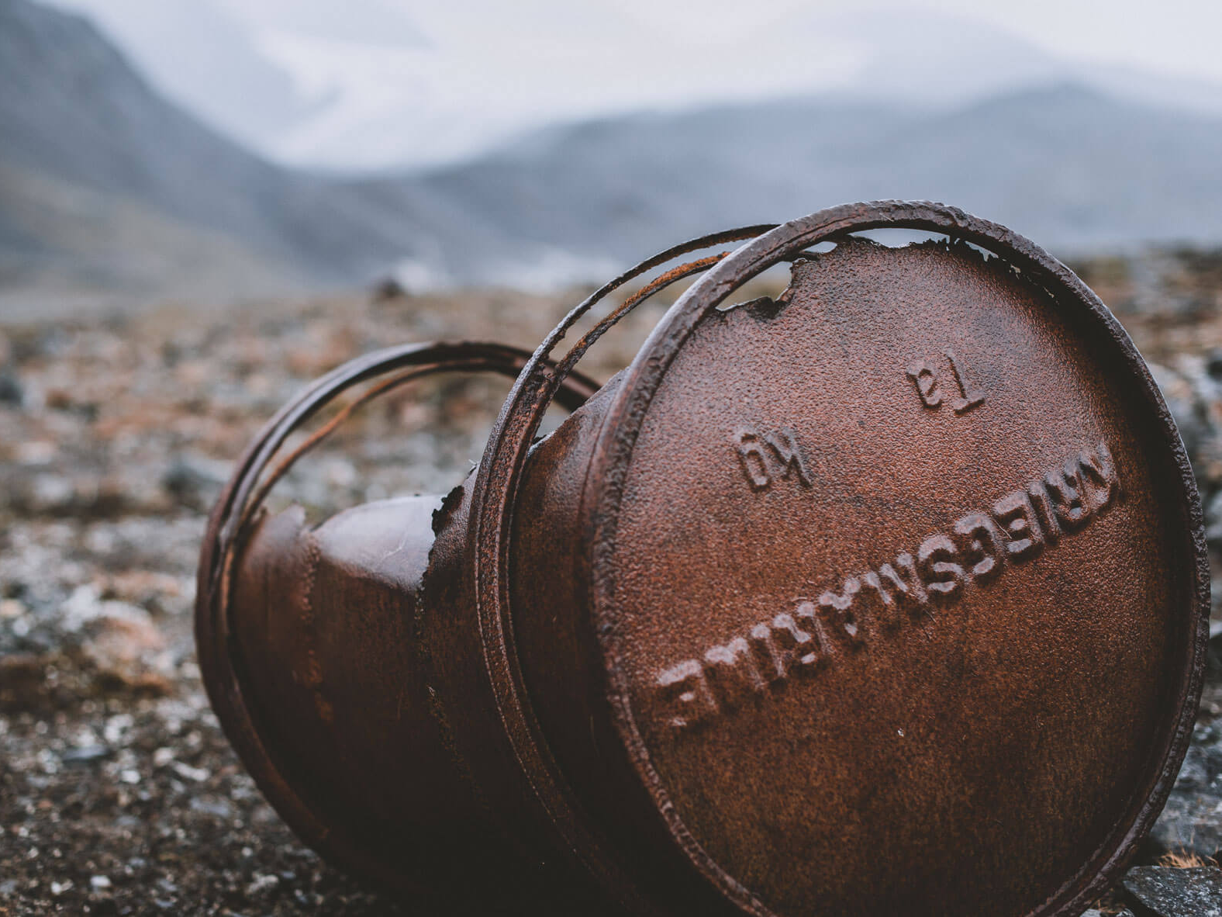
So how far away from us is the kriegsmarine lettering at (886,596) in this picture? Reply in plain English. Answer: The scene depth at the kriegsmarine lettering at (886,596) is 87.3 centimeters.
